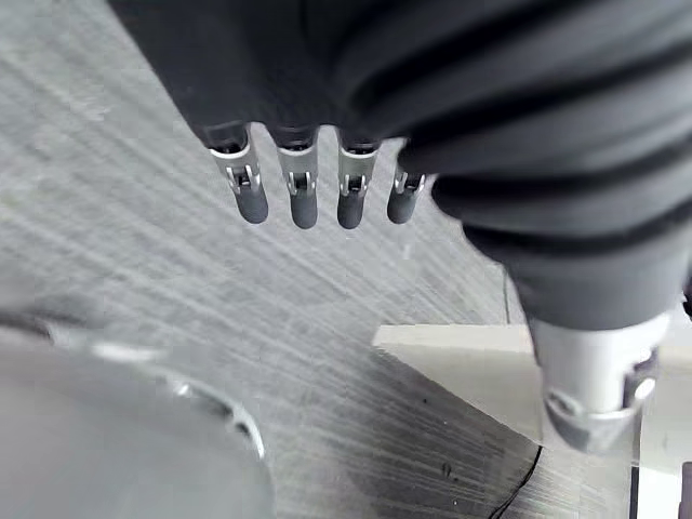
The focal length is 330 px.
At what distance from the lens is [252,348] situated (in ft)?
2.159

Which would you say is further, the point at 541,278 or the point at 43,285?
the point at 43,285

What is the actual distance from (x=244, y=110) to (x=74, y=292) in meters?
0.578

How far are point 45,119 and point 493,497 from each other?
5.201ft

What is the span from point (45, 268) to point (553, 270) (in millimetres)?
636

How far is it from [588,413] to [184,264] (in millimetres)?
620

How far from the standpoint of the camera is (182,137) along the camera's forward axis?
62.0cm

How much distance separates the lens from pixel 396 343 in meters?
0.817

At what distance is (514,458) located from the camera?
129.4cm

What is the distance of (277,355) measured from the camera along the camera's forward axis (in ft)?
2.272

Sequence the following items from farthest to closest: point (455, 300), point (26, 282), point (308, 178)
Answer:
point (455, 300), point (26, 282), point (308, 178)

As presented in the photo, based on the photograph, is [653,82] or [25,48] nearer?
[653,82]

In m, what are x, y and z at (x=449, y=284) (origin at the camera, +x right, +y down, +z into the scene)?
(0.327, 0.064, 1.146)

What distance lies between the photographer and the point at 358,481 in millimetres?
792

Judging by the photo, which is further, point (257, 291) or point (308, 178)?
point (257, 291)

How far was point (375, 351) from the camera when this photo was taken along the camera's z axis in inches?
34.46

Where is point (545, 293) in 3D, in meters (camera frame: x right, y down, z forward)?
(0.041, 0.006, 0.070)

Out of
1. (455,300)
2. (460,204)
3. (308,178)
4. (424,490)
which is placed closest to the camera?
(460,204)

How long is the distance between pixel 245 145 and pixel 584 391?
16.4 centimetres

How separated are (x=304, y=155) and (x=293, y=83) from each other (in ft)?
0.289

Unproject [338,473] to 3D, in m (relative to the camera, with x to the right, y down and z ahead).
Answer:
(-0.041, 0.482, 0.759)

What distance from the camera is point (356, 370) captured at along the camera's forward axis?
2.700ft

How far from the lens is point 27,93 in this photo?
47.8cm
